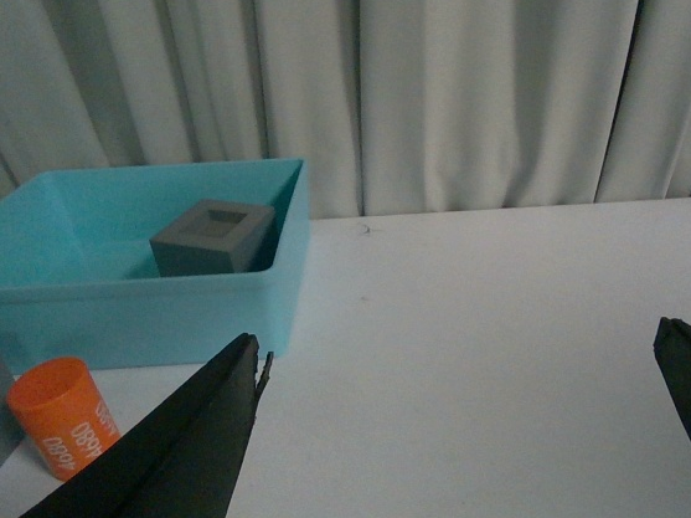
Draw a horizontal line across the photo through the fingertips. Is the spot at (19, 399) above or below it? Below
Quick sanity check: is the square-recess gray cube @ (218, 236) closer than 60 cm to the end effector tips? Yes
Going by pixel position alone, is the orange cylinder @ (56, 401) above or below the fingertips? Below
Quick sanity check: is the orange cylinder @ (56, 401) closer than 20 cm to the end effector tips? No
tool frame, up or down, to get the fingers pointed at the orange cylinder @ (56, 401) Down
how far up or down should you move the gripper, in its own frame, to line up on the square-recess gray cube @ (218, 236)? Down 18.7 cm
